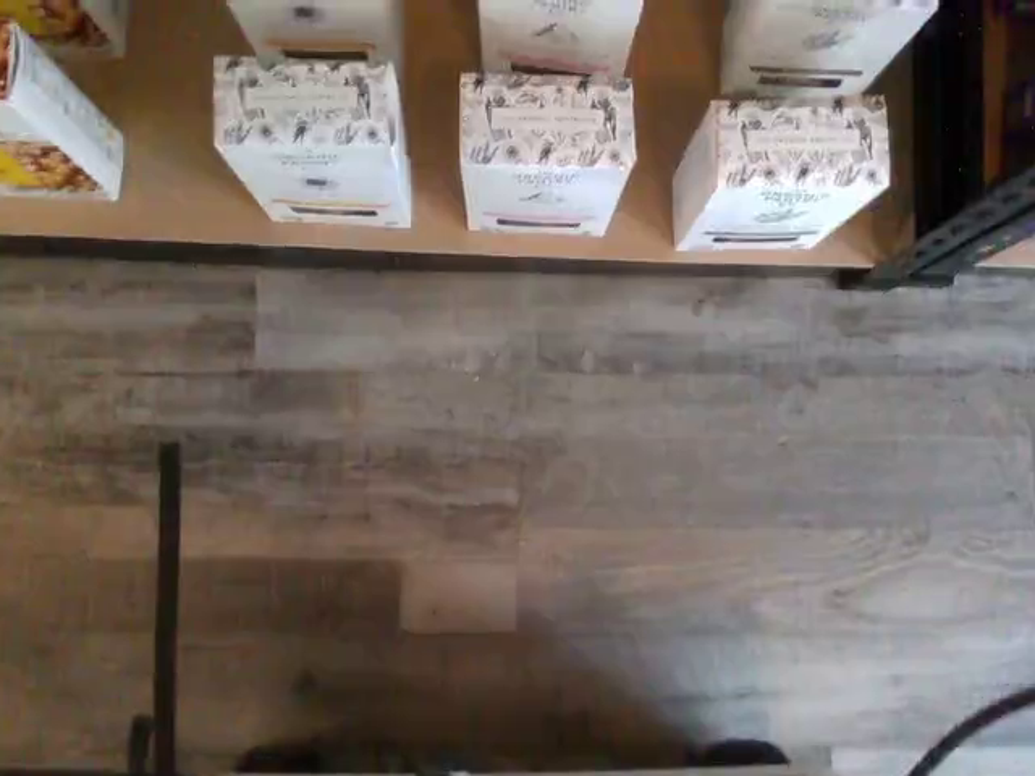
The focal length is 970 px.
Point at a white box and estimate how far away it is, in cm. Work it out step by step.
Position in the image: (547, 141)
Endpoints: (461, 155), (634, 155)
Apparent span = 634 - 461 = 173 px
Physical span ~ 12.0 cm
Depth = focal length * physical span / apparent span = 970 * 12.0 / 173 = 67.3 cm
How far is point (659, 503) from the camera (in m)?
0.90
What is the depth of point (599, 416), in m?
0.91
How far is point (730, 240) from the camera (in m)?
0.82
